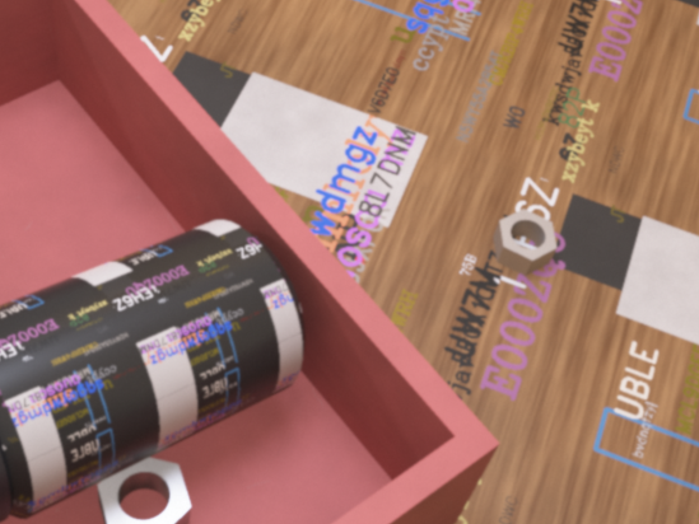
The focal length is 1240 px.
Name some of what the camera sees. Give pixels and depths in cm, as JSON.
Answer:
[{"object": "nut", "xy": [530, 230], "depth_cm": 59.4}, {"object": "jar", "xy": [96, 373], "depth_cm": 43.3}]

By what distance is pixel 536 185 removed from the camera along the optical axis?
618 millimetres

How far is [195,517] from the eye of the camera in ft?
1.624

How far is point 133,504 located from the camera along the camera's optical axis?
1.622ft

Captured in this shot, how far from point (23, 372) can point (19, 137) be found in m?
0.197

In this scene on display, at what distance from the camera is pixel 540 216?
59.0 centimetres

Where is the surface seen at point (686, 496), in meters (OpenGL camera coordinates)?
(0.145, -0.101, -0.534)

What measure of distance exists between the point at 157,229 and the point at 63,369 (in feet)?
0.495

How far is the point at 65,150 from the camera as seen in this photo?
0.586 meters

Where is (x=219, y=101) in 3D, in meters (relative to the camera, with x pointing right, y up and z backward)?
(-0.065, 0.081, -0.620)

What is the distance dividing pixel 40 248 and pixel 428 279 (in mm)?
177

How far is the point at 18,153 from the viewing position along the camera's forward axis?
1.909ft

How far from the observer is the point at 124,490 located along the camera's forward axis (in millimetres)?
489

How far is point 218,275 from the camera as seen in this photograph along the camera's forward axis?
468 millimetres
